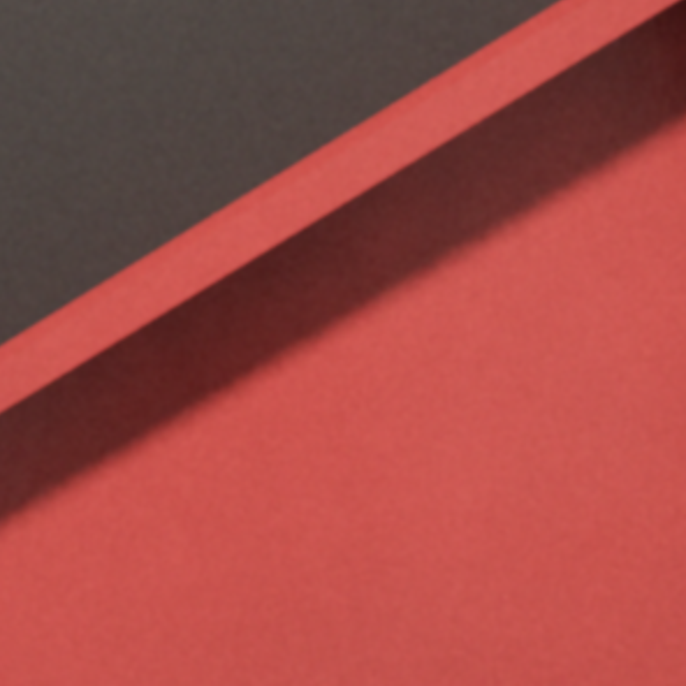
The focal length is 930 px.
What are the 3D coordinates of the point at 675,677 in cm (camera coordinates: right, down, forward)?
(4.3, 4.4, 12.2)

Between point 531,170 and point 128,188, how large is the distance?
44 mm

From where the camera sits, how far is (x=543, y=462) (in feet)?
0.371

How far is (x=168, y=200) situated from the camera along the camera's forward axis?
0.340 ft

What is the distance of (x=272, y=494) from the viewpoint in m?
0.110

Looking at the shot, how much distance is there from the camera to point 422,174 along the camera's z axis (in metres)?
0.104

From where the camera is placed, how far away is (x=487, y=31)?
10.4 centimetres

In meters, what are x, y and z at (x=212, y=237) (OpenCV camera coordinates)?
(-0.012, -0.010, 0.088)

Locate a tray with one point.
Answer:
(353,601)

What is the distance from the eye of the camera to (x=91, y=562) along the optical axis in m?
0.109

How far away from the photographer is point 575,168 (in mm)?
106

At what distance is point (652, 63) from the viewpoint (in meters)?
0.104
